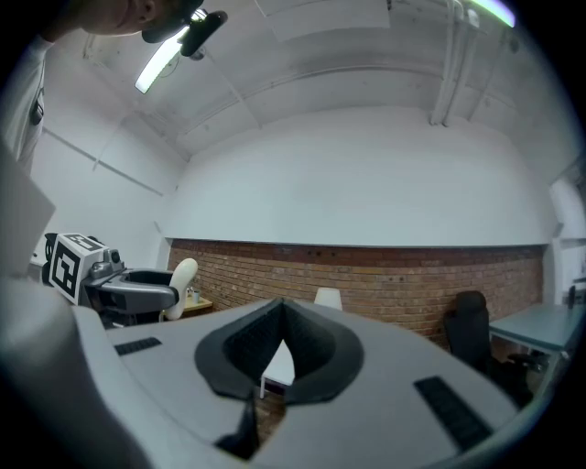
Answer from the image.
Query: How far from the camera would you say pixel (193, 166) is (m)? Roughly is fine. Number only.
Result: 2.0
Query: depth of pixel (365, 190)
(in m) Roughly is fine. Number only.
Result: 0.9
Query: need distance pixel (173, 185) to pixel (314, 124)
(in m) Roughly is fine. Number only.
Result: 2.5
